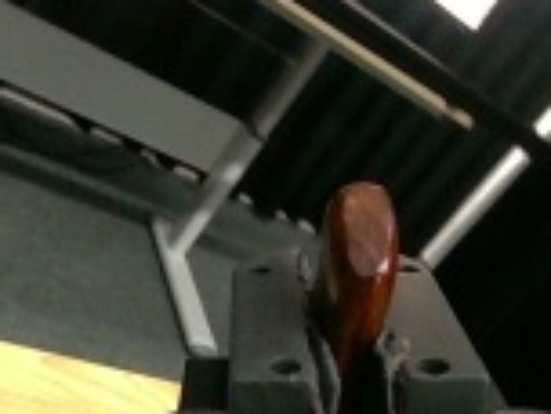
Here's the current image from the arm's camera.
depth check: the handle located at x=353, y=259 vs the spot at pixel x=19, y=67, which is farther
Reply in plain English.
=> Of the handle located at x=353, y=259 and the spot at pixel x=19, y=67, the more distant from the viewpoint is the spot at pixel x=19, y=67.
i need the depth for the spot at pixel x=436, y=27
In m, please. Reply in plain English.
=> The camera is separated from the spot at pixel x=436, y=27 by 1.869 meters.
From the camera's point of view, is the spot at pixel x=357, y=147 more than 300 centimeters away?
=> nope
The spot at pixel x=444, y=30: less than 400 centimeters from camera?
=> yep
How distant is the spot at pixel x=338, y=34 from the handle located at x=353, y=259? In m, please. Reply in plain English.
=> distance from the handle located at x=353, y=259 to the spot at pixel x=338, y=34 is roughly 1.186 meters
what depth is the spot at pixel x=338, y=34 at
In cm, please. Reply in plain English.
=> In this image, the depth of the spot at pixel x=338, y=34 is roughly 124.0 centimeters.
